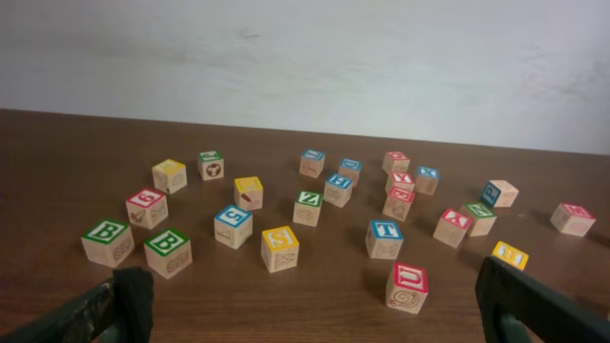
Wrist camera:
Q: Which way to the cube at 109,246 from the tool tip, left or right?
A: For the cube at 109,246, it's left.
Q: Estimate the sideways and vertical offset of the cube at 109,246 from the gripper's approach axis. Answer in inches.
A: It's 7.0 inches to the left and 4.4 inches down in the gripper's frame.
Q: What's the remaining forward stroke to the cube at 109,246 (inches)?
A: About 5.9 inches along the axis.
